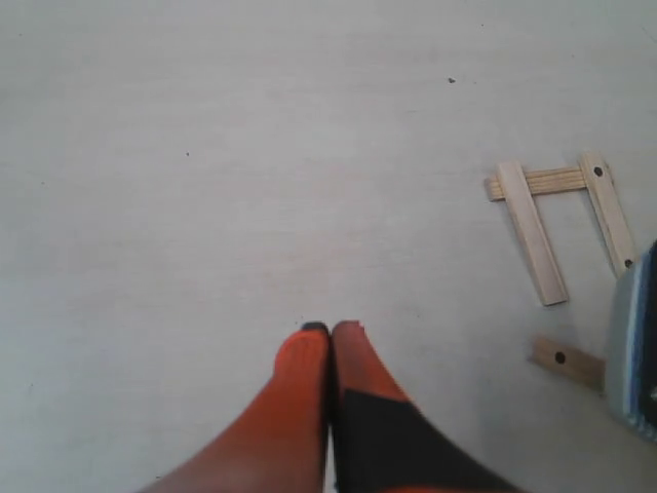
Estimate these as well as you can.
Input: Determine whether the spot at [547, 233] or the spot at [610, 44] is closer to the camera.
Output: The spot at [547, 233]
Input: Determine whether the spot at [633, 26] or the spot at [504, 248] is closer to the camera.
Output: The spot at [504, 248]
Input: Determine whether the spot at [569, 157] or the spot at [210, 162] is closer to the camera.
Output: The spot at [210, 162]
